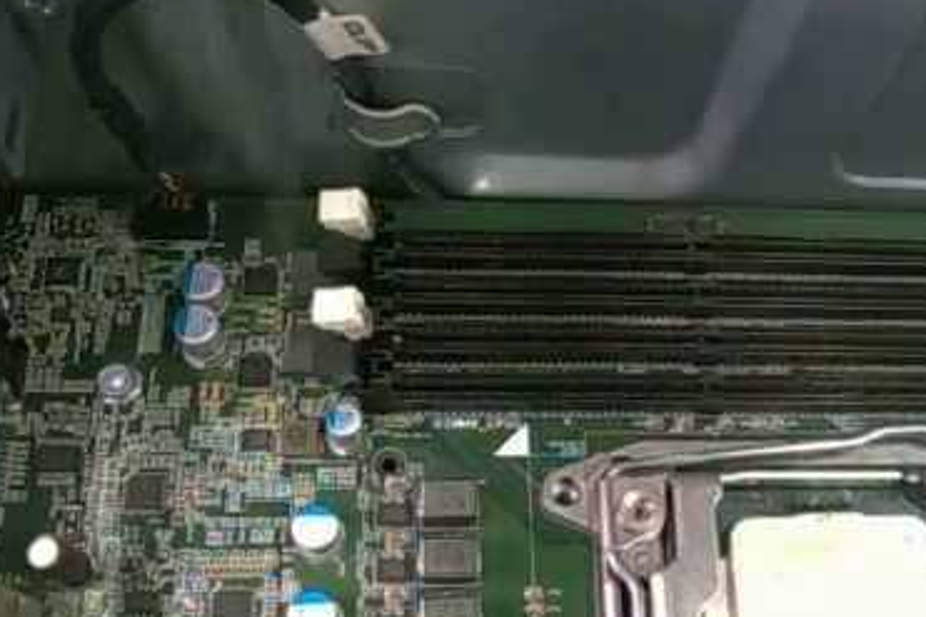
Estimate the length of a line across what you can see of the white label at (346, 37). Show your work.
Real span ≈ 1.2 cm
Edges: (310, 37), (383, 37)
Span in the image = 383 - 310 = 73 px
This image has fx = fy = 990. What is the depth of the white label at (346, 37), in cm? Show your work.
Depth = focal length * real span / span in the image = 990 * 1.2 / 73 = 16.3 cm
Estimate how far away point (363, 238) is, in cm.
18.5
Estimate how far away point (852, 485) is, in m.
0.189
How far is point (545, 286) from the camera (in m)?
0.197
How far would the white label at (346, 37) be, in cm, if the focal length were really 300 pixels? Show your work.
Depth = focal length * real span / span in the image = 300 * 1.2 / 73 = 4.9 cm
